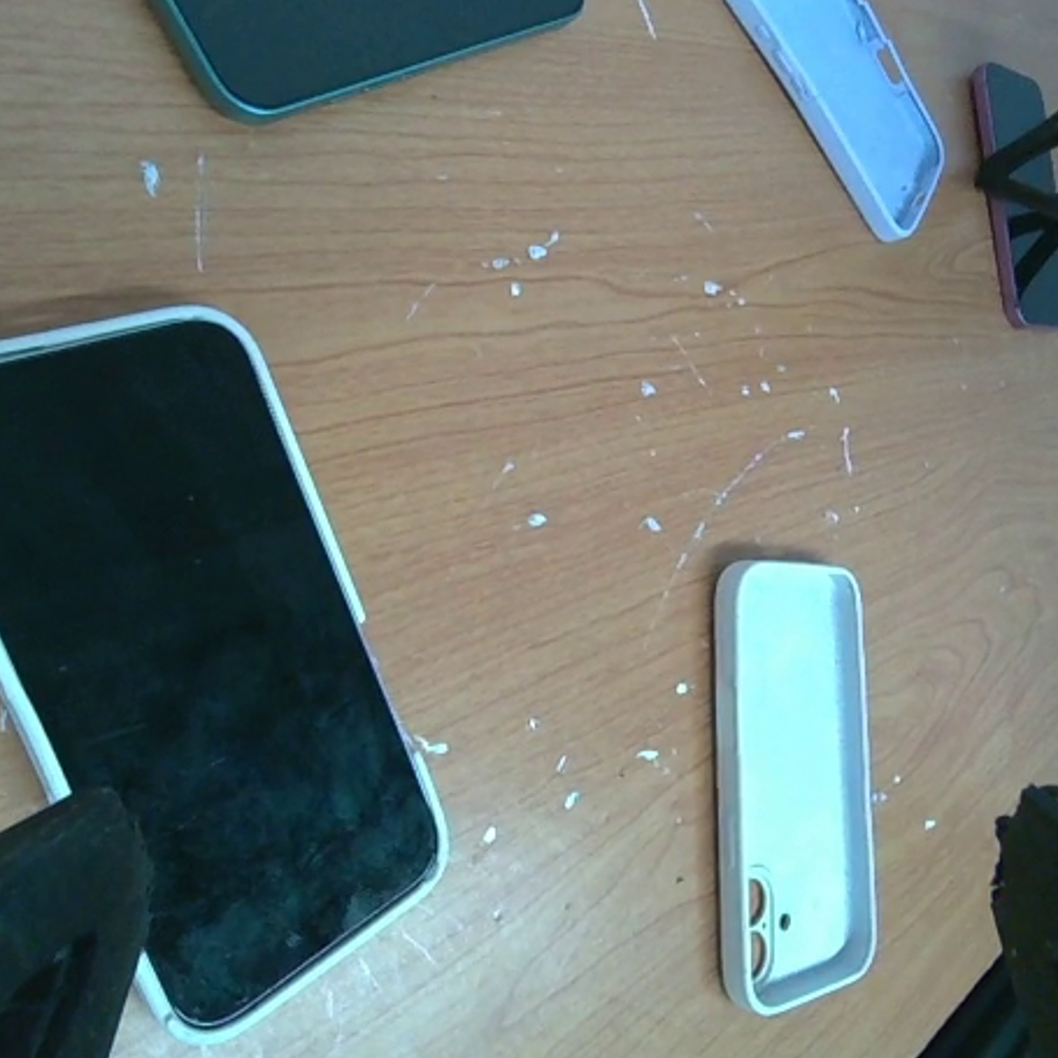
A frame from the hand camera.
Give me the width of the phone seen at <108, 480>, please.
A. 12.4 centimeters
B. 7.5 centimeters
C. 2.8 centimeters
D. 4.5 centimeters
B
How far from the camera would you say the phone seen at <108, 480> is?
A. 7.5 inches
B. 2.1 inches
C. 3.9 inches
A
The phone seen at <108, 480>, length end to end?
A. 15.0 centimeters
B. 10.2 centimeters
A
